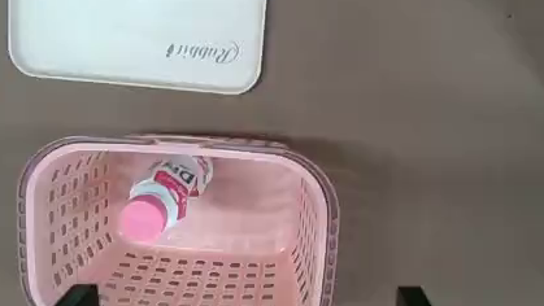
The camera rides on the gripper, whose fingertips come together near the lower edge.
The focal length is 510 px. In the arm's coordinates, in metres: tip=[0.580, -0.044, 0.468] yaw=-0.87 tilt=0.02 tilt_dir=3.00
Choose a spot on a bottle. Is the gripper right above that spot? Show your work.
Bottle: at (178, 178)
Where the gripper would land: (283, 117)
Gap right in the picture: about -0.102 m
Gap up in the picture: about -0.045 m
Picture right, in the arm's axes = (cos(yaw), sin(yaw)) = (cos(-0.87), sin(-0.87)) = (0.645, -0.764)
Picture up, in the arm's axes = (-sin(yaw), cos(yaw)) = (0.764, 0.645)
Move = gap right * picture right + gap up * picture up = -0.102 * (0.645, -0.764) + (-0.045) * (0.764, 0.645) = (-0.100, 0.049) m
Goal = tip + move = (0.580, -0.044) + (-0.100, 0.049) = (0.480, 0.005) m
Distance to move = sqrt((-0.100)^2 + 0.049^2) = 0.111 m
Lined up (within 0.02 m)? 0.111 >= 0.02, so no
